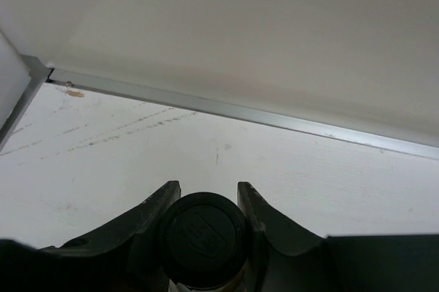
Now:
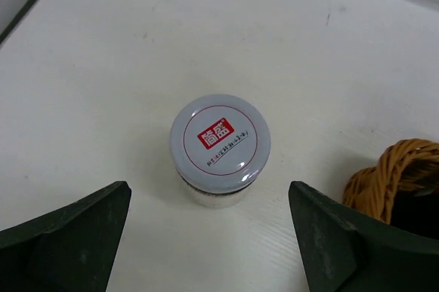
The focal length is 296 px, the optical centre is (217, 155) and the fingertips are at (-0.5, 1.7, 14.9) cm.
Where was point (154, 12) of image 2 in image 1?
[74, 183]
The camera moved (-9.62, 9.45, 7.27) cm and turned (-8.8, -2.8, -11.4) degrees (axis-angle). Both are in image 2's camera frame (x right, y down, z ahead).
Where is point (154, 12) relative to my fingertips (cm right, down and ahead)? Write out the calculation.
Match in image 1: (74, 183)
Lens distortion: small
Without the rotation = (74, 183) rotated by (8.8, 2.8, 11.4) degrees = (93, 111)
Parallax in y = 111 - 12 = 99 px
Pixels from centre = 111 - 155 = -44 px
Depth = (focal length * move down - pixels from centre * move ahead) / parallax = (296 * 9.45 - (-44) * 7.27) / 99 = (2797.2 - (-319.88)) / 99 = 3117.08 / 99 = 31.5 cm
Right of the camera ≈ -6.8 cm
Down from the camera ≈ -15.5 cm
Offset = (right, down, depth) - fingertips = (-6.8, -15.5, 31.5) - (-0.5, 1.7, 14.9) = (-6.3, -17.2, 16.6) cm
Would the fingertips close on that exact spot? no
